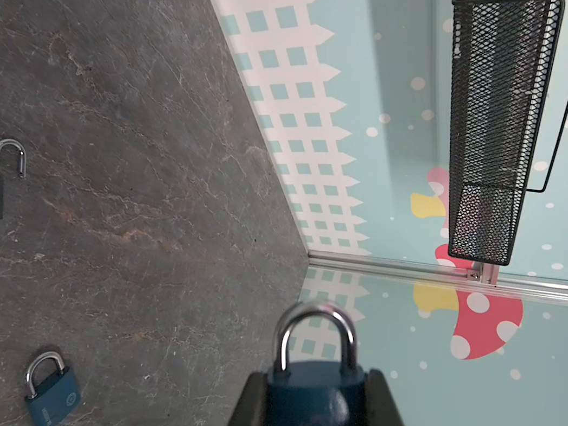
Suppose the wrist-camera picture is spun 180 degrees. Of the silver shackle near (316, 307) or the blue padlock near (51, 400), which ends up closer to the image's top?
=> the blue padlock
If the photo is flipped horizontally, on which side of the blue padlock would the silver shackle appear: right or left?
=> left
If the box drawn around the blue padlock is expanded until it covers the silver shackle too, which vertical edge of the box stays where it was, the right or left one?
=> left
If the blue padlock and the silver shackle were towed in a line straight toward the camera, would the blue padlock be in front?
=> no
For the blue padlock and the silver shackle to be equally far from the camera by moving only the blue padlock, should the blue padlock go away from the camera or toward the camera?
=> toward the camera
